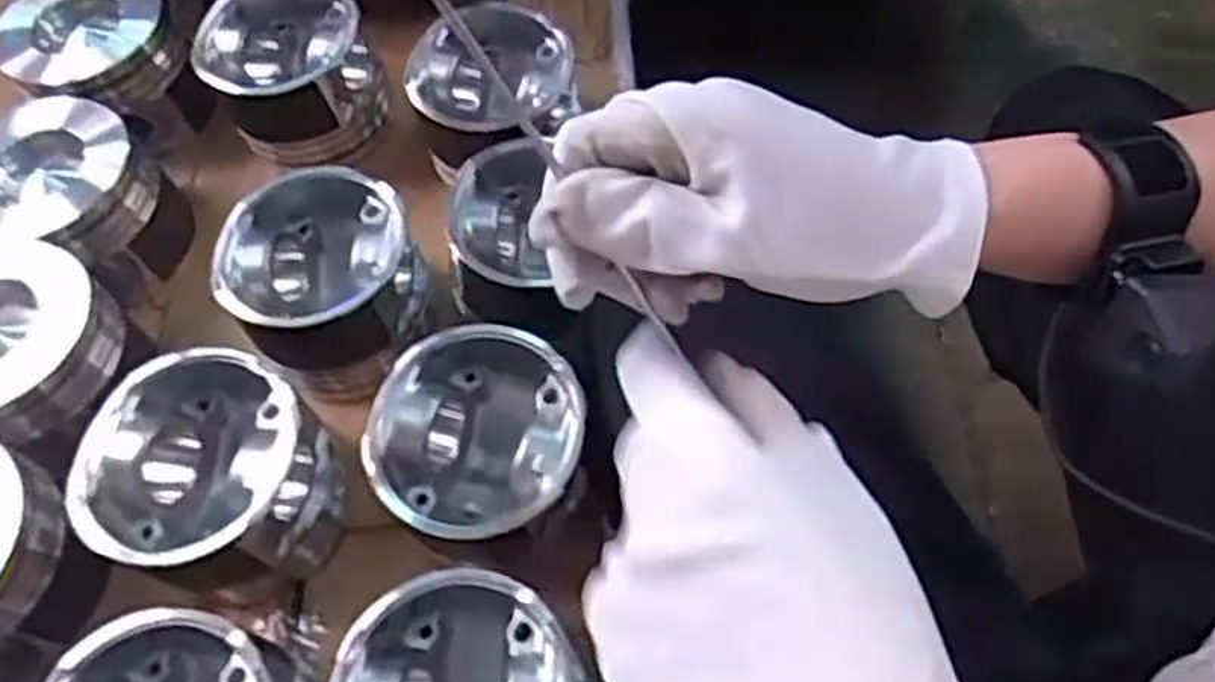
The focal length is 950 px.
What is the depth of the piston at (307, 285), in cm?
59.8
